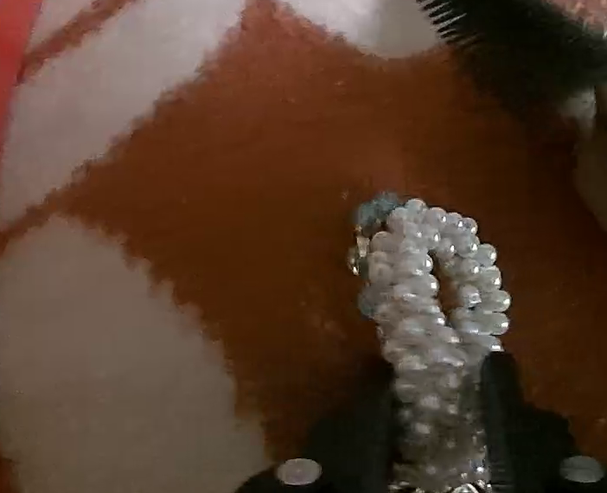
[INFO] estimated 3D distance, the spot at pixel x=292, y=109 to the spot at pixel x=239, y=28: 4.5cm
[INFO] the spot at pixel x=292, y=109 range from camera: 17.3cm
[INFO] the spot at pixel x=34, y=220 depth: 15.5cm
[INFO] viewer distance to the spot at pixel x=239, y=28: 19.0cm
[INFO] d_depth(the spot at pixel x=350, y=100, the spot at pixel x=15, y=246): 2.6cm
